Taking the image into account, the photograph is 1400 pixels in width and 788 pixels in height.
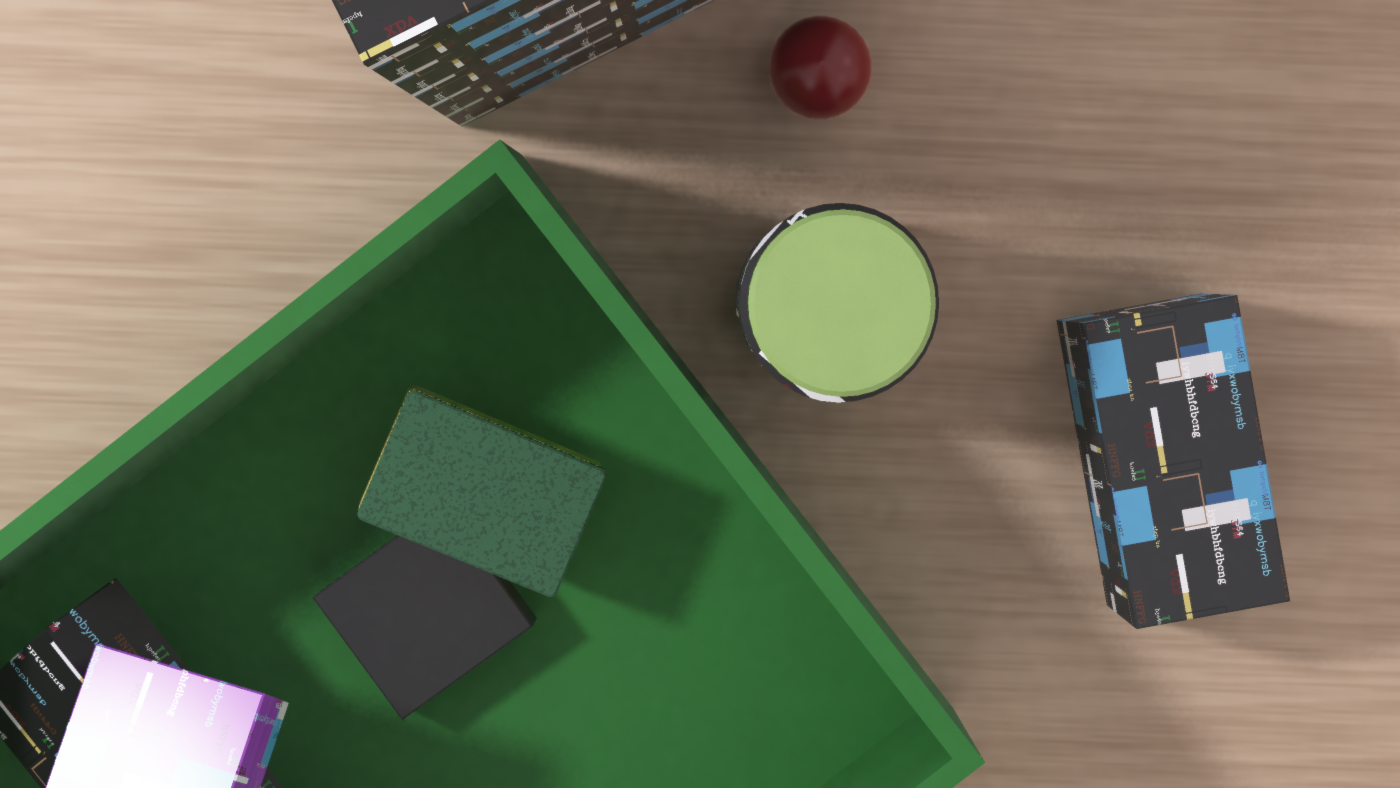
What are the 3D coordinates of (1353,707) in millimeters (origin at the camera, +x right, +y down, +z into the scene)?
(281, 135, 1067)

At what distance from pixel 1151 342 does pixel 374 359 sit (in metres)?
0.325

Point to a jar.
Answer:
(838, 302)

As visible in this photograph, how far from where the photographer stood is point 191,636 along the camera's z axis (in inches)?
41.84

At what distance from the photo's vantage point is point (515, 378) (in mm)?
1058

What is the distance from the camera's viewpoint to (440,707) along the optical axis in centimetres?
106.4

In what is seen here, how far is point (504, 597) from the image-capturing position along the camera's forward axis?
103.5cm

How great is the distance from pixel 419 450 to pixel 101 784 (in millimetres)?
178

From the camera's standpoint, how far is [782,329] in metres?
0.920

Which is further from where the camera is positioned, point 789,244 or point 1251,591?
point 1251,591

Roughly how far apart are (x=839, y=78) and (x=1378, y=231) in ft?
0.798

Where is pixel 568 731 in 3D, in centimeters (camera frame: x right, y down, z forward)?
(-5.6, 14.5, 106.5)

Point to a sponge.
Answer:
(482,491)

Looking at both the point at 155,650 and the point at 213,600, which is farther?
the point at 213,600

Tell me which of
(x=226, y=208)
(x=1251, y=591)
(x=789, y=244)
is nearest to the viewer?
(x=789, y=244)

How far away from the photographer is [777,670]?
3.489 ft

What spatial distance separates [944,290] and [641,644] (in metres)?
0.199

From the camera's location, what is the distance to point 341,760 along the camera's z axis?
106.5cm

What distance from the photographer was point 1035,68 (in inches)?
41.52
